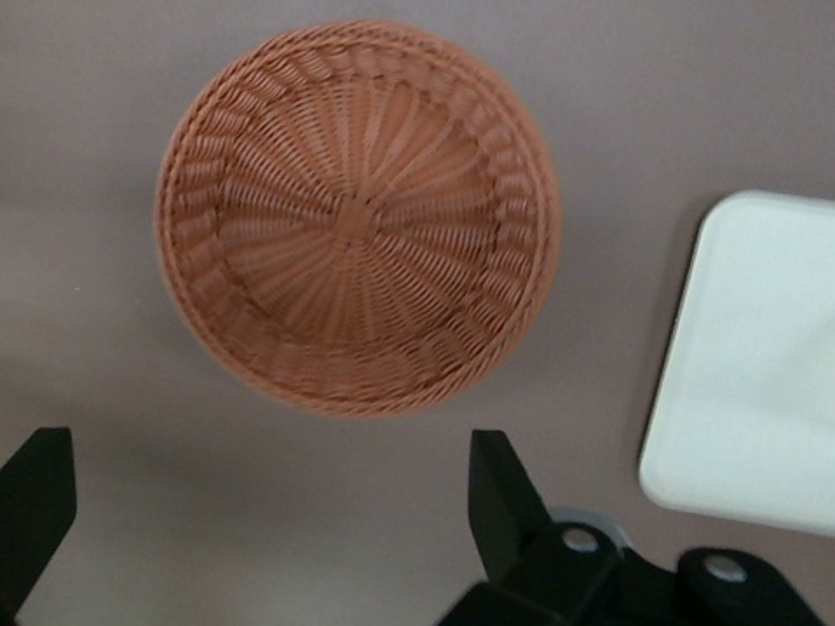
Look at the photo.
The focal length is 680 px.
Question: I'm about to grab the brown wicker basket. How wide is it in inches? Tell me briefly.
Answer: Somewhere near 11.4 inches.

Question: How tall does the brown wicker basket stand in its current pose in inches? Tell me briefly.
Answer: It's 2.4 inches tall.

